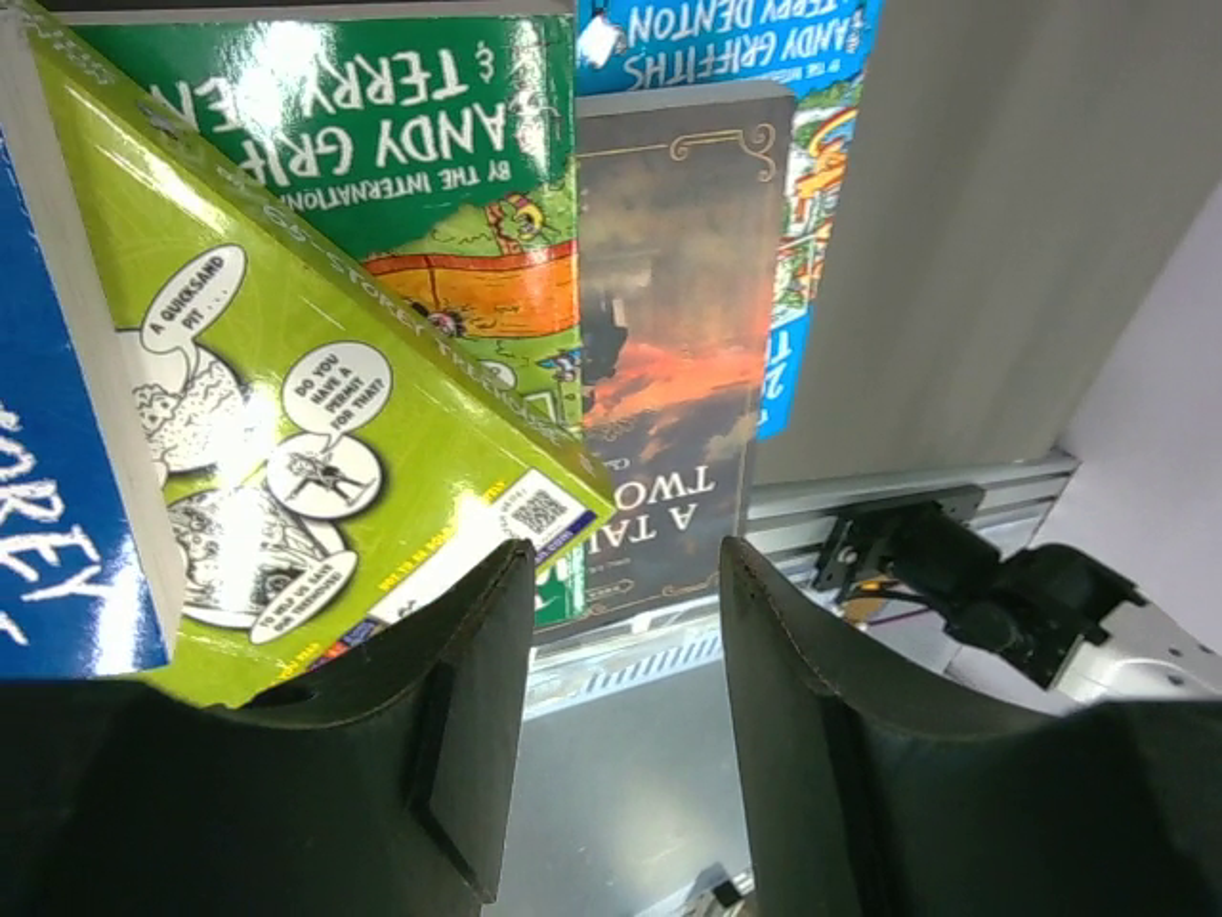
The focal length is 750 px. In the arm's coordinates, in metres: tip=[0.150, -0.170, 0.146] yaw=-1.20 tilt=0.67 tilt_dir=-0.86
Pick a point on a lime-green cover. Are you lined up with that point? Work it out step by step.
Lime-green cover: at (346, 459)
Going straight down, the gripper lands at: (486, 419)
Gap right in the image ≈ -0.033 m
Gap up in the image ≈ -0.004 m
Image right, in the arm's axes = (cos(yaw), sin(yaw)) = (cos(-1.20), sin(-1.20)) = (0.362, -0.932)
Image up, in the arm's axes = (-sin(yaw), cos(yaw)) = (0.932, 0.362)
Move = gap right · image right + gap up · image up = -0.033 · (0.362, -0.932) + (-0.004) · (0.932, 0.362) = (-0.016, 0.029) m
New position = tip + move = (0.150, -0.170) + (-0.016, 0.029) = (0.134, -0.141) m
Distance to move = √((-0.016)² + 0.029²) = 0.033 m
Lined up (within 0.02 m)? 0.033 ≥ 0.02, so no
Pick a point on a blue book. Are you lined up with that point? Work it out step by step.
Blue book: at (808, 46)
Going straight down, the gripper lands at: (486, 419)
Gap right in the image ≈ 0.158 m
Gap up in the image ≈ 0.062 m
Image right, in the arm's axes = (cos(yaw), sin(yaw)) = (cos(-1.20), sin(-1.20)) = (0.362, -0.932)
Image up, in the arm's axes = (-sin(yaw), cos(yaw)) = (0.932, 0.362)
Move = gap right · image right + gap up · image up = 0.158 · (0.362, -0.932) + 0.062 · (0.932, 0.362) = (0.115, -0.125) m
New position = tip + move = (0.150, -0.170) + (0.115, -0.125) = (0.265, -0.295) m
Distance to move = √(0.115² + (-0.125)²) = 0.170 m
Lined up (within 0.02 m)? 0.170 ≥ 0.02, so no
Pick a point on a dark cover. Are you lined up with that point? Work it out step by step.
Dark cover: at (680, 163)
Going straight down, the gripper lands at: (486, 419)
Gap right in the image ≈ 0.081 m
Gap up in the image ≈ 0.043 m
Image right, in the arm's axes = (cos(yaw), sin(yaw)) = (cos(-1.20), sin(-1.20)) = (0.362, -0.932)
Image up, in the arm's axes = (-sin(yaw), cos(yaw)) = (0.932, 0.362)
Move = gap right · image right + gap up · image up = 0.081 · (0.362, -0.932) + 0.043 · (0.932, 0.362) = (0.069, -0.060) m
New position = tip + move = (0.150, -0.170) + (0.069, -0.060) = (0.219, -0.230) m
Distance to move = √(0.069² + (-0.060)²) = 0.091 m
Lined up (within 0.02 m)? 0.091 ≥ 0.02, so no
